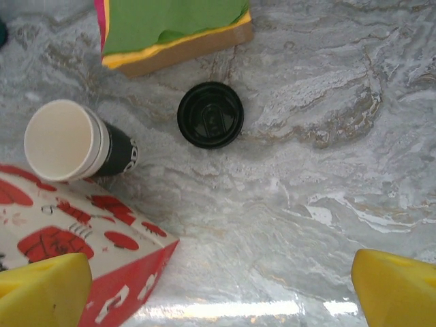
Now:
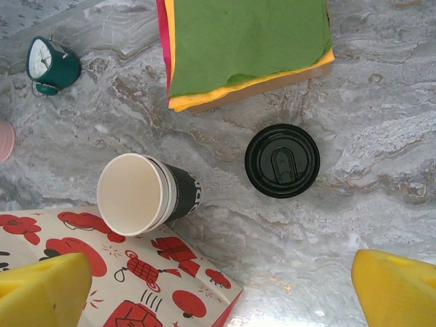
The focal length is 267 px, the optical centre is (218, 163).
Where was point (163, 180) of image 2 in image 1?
[95, 125]
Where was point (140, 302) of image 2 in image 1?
[68, 229]
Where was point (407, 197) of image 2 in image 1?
[315, 143]
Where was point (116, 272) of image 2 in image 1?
[43, 207]
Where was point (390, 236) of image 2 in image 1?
[303, 177]
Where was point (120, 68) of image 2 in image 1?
[53, 35]
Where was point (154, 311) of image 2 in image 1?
[83, 238]
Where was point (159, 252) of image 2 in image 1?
[93, 204]
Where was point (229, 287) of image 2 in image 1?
[164, 236]
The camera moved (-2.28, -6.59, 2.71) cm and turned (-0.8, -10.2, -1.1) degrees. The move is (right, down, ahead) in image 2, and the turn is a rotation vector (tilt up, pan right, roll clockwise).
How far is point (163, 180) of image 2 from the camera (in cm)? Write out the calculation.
Match in image 1: (95, 125)
Lens distortion: small
Without the rotation = (95, 125) rotated by (0.8, 10.2, 1.1) degrees = (149, 122)
Parallax in y = 122 − 180 = -58 px
Pixels from centre = 122 − 163 = -41 px
Depth = (focal length × move down − pixels from centre × move ahead) / parallax = (267 × (-6.59) − (-41) × 2.71) / (-58) = (-1759.53 − (-111.11)) / (-58) = -1648.42 / (-58) = 28.4 cm
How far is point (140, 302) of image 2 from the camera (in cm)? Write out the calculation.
Match in image 1: (68, 229)
Lens distortion: small
Without the rotation = (68, 229) rotated by (0.8, 10.2, 1.1) degrees = (125, 218)
Parallax in y = 218 − 302 = -84 px
Pixels from centre = 218 − 163 = 55 px
Depth = (focal length × move down − pixels from centre × move ahead) / parallax = (267 × (-6.59) − 55 × 2.71) / (-84) = (-1759.53 − 149.05) / (-84) = -1908.58 / (-84) = 22.7 cm
